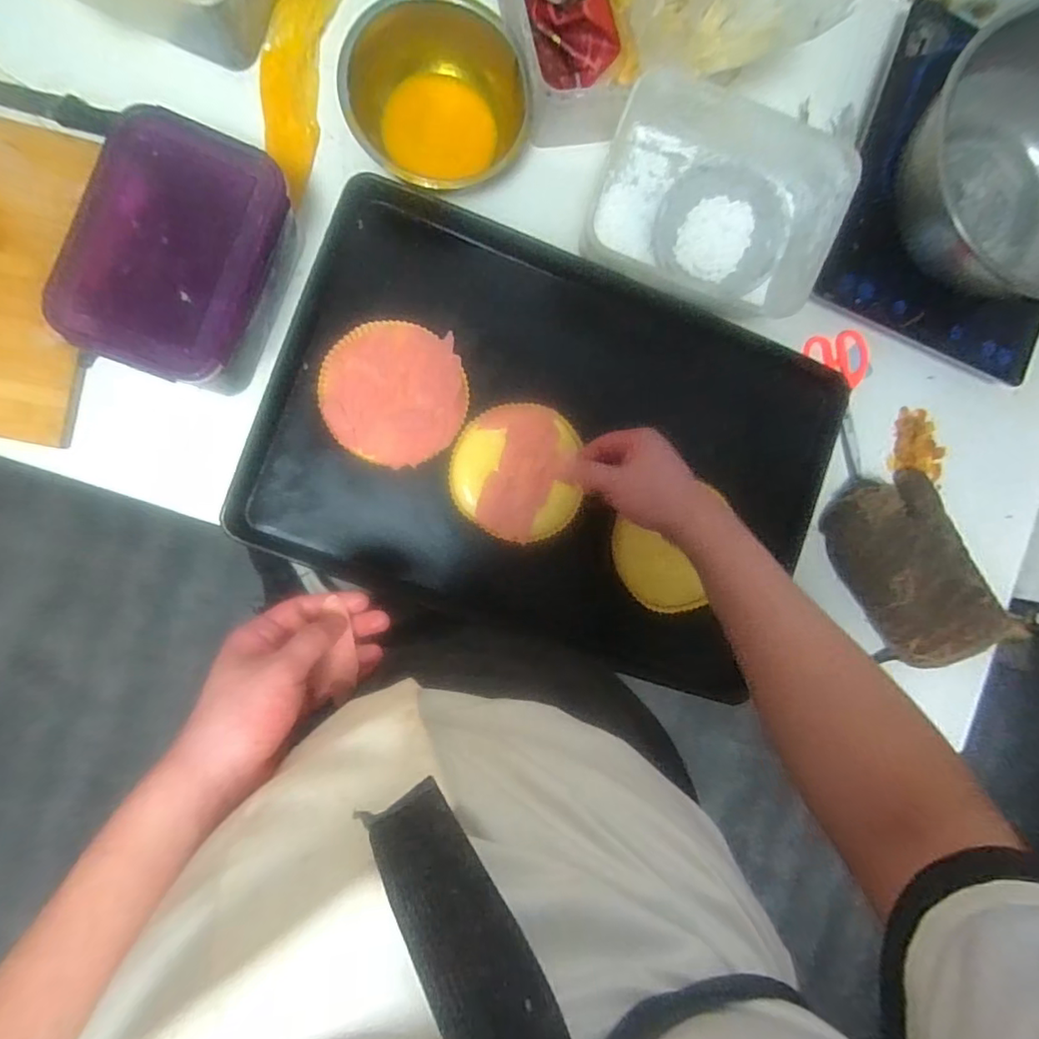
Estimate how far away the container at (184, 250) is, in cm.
52.8
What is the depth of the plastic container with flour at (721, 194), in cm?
58.6
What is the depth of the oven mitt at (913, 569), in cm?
67.4
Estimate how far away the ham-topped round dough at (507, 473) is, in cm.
61.3
